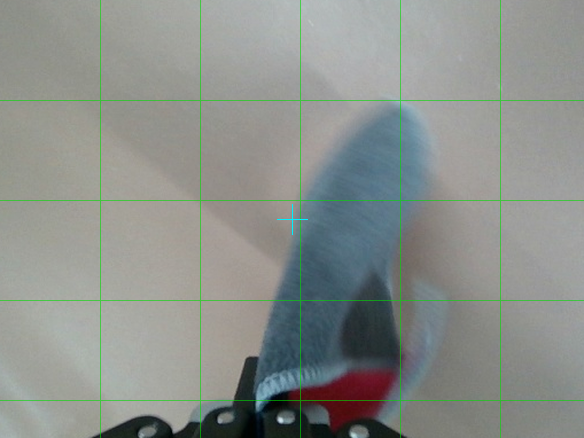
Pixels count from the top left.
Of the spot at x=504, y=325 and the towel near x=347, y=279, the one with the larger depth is the spot at x=504, y=325.
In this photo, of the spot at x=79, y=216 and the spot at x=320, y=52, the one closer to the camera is the spot at x=320, y=52.
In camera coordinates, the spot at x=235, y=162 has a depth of seventeen inches.
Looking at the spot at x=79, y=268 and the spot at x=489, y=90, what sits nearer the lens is the spot at x=489, y=90.
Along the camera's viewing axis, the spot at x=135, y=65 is seventeen inches out.
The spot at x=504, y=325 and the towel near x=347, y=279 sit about ten inches from each other.
